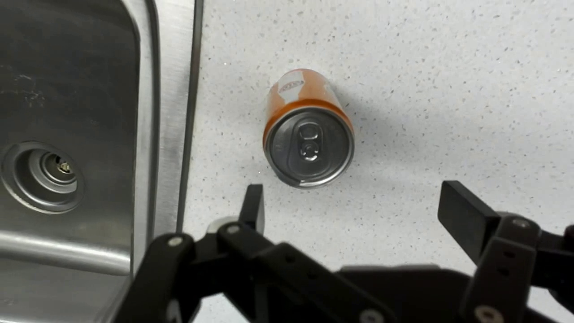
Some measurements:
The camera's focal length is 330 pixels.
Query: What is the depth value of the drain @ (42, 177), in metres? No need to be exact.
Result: 0.50
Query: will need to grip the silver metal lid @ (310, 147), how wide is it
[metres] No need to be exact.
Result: 0.05
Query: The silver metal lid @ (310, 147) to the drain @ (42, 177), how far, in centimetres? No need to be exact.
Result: 50
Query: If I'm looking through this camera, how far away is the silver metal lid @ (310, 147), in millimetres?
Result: 195
